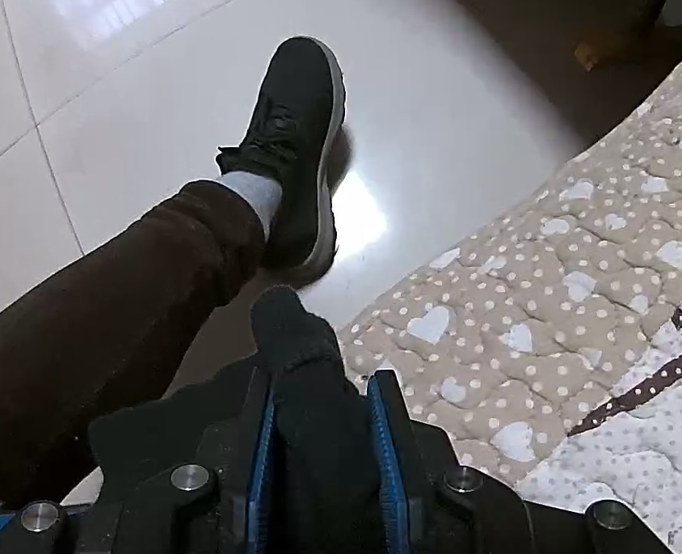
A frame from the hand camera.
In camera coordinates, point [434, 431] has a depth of 9.7cm.
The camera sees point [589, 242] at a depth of 17.5cm.
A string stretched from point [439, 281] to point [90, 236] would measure 47.5cm.
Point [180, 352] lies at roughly 33.9cm from the camera.
